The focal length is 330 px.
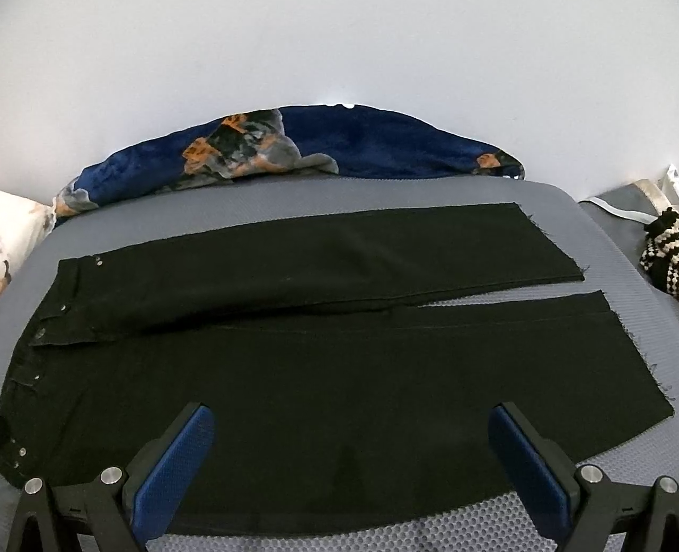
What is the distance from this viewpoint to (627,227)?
0.569 metres

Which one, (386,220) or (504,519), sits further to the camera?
(386,220)

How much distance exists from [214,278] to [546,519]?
37.5 centimetres

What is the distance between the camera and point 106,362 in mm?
273

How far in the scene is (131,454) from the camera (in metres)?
0.204

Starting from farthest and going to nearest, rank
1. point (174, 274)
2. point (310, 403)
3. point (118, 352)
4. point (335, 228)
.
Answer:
point (335, 228) > point (174, 274) > point (118, 352) > point (310, 403)

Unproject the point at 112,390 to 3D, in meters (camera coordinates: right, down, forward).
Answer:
(-0.224, 0.104, 0.250)

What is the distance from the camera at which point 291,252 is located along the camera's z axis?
0.399 meters

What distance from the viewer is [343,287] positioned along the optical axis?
13.36 inches

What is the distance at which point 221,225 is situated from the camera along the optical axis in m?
0.464

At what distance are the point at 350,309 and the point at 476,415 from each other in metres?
0.156

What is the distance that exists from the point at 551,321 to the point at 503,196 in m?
0.298

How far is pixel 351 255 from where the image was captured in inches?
15.31

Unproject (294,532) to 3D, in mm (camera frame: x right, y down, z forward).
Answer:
(-33, 170, 169)

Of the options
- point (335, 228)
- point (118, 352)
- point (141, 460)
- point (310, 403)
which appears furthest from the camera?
point (335, 228)

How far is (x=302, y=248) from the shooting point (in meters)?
0.404

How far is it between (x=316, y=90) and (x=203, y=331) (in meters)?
0.489

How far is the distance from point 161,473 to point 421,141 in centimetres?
60.9

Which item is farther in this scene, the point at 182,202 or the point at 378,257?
the point at 182,202

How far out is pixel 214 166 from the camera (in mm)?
549

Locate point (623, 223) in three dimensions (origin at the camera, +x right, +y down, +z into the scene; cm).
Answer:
(69.6, -15.5, 58.0)

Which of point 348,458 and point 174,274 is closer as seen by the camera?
point 348,458

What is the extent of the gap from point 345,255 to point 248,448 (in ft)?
0.798
